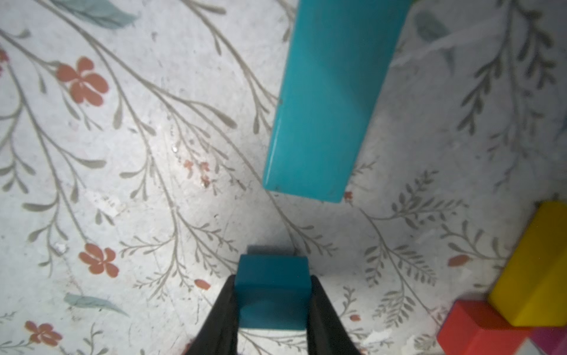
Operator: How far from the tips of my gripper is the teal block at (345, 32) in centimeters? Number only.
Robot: 9.7
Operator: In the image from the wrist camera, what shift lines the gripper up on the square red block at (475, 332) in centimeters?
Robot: right: 10.1, down: 2.3
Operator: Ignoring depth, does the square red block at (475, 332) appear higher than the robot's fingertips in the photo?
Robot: no
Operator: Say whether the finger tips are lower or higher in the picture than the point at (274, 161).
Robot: lower
